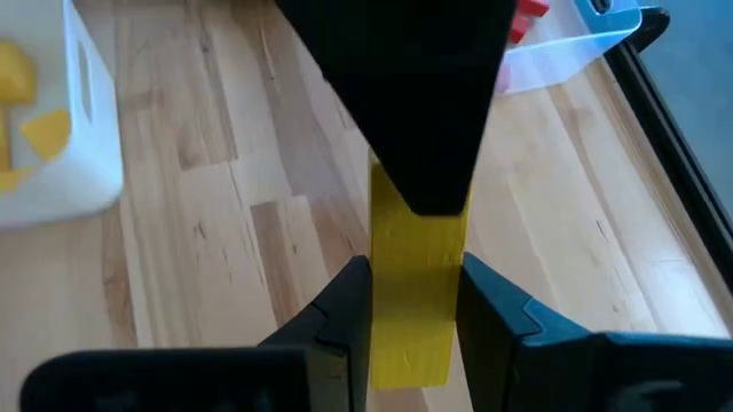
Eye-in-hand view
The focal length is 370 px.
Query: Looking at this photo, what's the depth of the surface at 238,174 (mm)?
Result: 293 mm
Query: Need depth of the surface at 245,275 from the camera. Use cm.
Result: 27 cm
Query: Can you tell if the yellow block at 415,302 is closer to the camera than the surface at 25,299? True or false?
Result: true
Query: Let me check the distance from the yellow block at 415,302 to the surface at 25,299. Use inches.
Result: 11 in
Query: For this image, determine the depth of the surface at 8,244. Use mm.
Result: 246 mm
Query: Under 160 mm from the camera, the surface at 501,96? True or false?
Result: false
